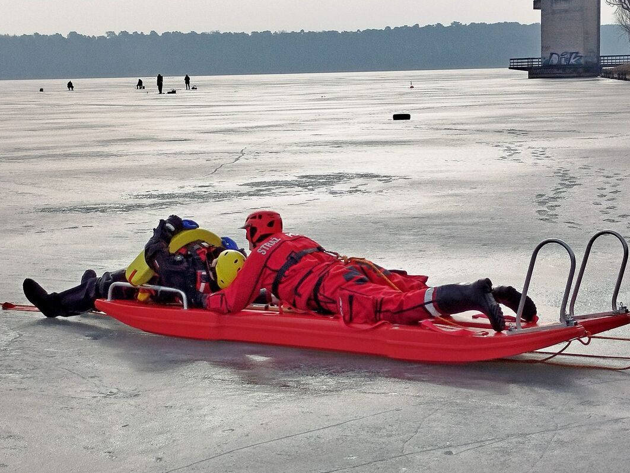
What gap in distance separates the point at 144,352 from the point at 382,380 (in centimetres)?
147

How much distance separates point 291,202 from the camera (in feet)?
37.8

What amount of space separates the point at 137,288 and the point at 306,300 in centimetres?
127

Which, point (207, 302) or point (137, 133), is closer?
point (207, 302)

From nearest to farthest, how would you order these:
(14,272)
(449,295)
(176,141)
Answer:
(449,295) → (14,272) → (176,141)

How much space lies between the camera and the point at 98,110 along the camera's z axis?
42.9 meters

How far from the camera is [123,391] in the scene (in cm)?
491

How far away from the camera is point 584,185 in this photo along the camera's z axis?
12.4 m

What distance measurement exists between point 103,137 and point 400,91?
4245 centimetres

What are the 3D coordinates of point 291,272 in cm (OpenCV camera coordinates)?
(-13, 20, 551)

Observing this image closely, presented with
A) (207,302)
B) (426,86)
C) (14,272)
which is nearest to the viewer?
(207,302)

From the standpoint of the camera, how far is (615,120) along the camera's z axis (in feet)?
82.3

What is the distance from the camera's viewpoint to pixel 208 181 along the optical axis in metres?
14.1

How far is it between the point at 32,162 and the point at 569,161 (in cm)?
923

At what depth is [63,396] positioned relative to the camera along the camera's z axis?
192 inches

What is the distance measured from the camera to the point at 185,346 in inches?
226

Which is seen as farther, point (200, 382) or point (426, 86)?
point (426, 86)

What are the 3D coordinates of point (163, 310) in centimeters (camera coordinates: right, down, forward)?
(-89, 43, 598)

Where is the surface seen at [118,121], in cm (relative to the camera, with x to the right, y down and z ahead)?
(-622, -363, 3233)

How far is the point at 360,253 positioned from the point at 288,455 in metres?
4.42

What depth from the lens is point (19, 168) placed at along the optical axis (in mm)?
16900

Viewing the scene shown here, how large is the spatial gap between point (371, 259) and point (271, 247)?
2.55m

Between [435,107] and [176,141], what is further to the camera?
[435,107]
